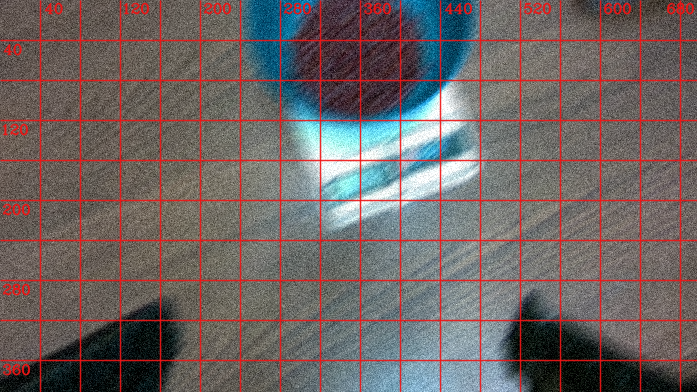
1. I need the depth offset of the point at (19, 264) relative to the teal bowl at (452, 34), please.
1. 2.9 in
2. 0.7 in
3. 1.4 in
1.
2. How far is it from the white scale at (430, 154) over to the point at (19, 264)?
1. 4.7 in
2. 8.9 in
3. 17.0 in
3.
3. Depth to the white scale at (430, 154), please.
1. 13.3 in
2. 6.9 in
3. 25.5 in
1.
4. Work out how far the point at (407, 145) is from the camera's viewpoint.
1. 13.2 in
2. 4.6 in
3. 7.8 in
1.
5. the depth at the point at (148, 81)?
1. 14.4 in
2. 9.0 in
1.
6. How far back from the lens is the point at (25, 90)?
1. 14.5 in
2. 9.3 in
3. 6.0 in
1.
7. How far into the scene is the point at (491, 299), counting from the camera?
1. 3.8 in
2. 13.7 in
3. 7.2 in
2.
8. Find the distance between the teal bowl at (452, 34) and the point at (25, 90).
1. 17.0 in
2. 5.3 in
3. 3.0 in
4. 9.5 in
1.
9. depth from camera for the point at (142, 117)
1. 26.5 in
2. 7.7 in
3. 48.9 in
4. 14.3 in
4.
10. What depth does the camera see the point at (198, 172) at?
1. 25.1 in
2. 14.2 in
2.
